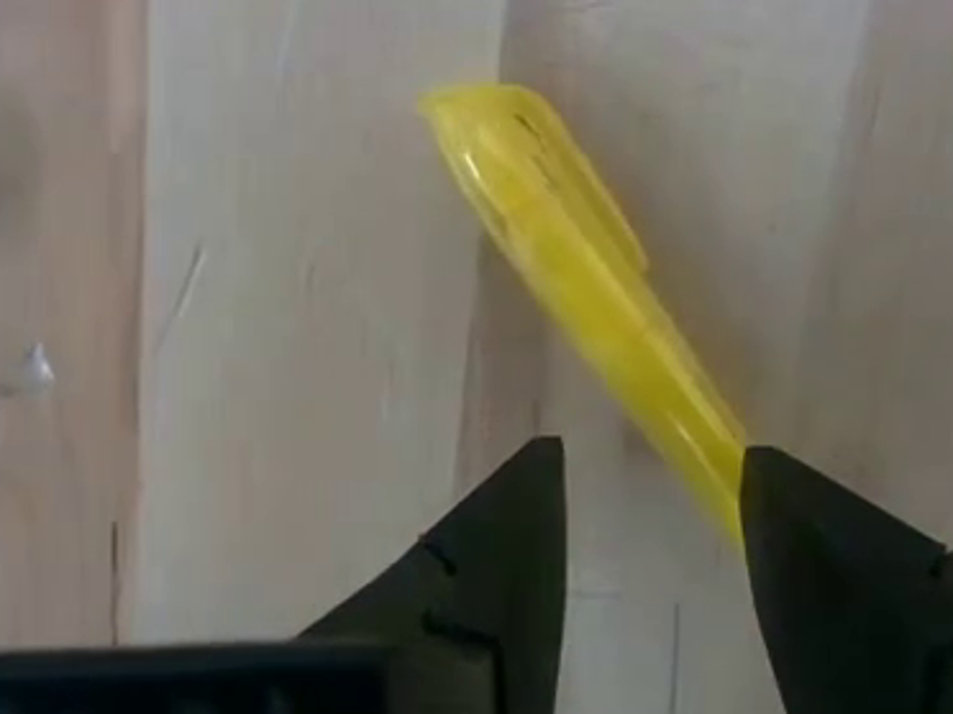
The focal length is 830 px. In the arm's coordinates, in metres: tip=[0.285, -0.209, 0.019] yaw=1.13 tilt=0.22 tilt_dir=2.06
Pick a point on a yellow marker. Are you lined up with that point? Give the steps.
Yellow marker: at (582, 290)
Going straight down, the gripper lands at: (656, 464)
Offset right in the image ≈ -0.011 m
Offset up in the image ≈ 0.025 m
Image right, in the arm's axes = (cos(yaw), sin(yaw)) = (cos(1.13), sin(1.13)) = (0.427, 0.904)
Image up, in the arm's axes = (-sin(yaw), cos(yaw)) = (-0.904, 0.427)
Move = offset right × image right + offset up × image up = -0.011 × (0.427, 0.904) + 0.025 × (-0.904, 0.427) = (-0.027, 0.001) m
Goal = tip + move = (0.285, -0.209) + (-0.027, 0.001) = (0.258, -0.208) m
Length of the move = √((-0.027)² + 0.001²) = 0.027 m
Lined up (within 0.02 m)? 0.027 ≥ 0.02, so no
